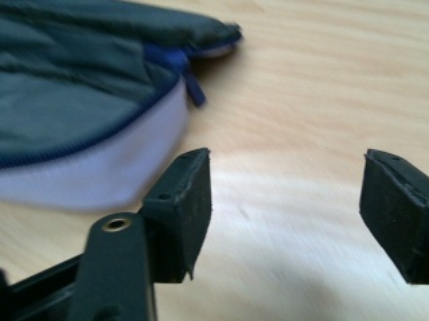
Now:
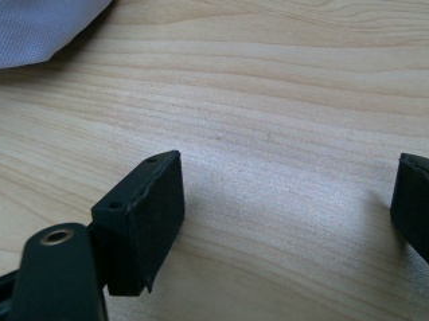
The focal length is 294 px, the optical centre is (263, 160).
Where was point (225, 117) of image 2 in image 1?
[279, 255]
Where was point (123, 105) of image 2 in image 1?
hidden
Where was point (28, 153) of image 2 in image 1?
hidden
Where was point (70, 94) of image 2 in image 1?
hidden
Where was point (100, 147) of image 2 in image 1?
hidden
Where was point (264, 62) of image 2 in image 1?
[311, 199]
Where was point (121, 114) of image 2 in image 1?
hidden
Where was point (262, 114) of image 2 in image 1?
[312, 254]
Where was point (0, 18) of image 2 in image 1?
[108, 175]
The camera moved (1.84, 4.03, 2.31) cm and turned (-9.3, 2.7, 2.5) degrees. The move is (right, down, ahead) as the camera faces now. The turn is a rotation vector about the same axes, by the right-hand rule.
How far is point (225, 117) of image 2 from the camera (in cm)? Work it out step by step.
Same point in image 1: (279, 255)
Lens distortion: small
Without the rotation = (279, 255) rotated by (9.3, -2.7, -2.5) degrees = (268, 204)
Disparity in y = 204 − 117 = 87 px
Pixels from centre = 204 − 160 = 44 px
Depth = (focal length × move down − pixels from centre × move ahead) / disparity = (294 × 4.03 − 44 × 2.31) / 87 = (1184.82 − 101.64) / 87 = 1083.18 / 87 = 12.5 cm
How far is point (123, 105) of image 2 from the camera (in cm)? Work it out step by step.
Same point in image 1: hidden, so can't triangulate
Depth by eye ≈ 12.5 cm
